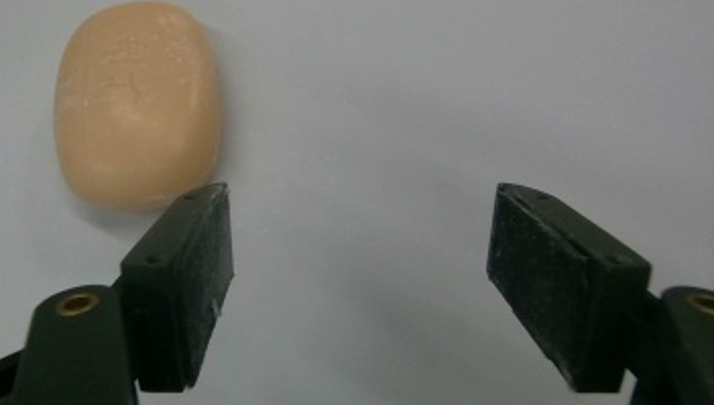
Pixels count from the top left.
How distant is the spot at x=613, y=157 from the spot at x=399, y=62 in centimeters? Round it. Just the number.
9
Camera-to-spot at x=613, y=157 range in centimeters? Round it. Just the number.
16
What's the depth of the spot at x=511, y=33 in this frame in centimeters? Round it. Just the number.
19
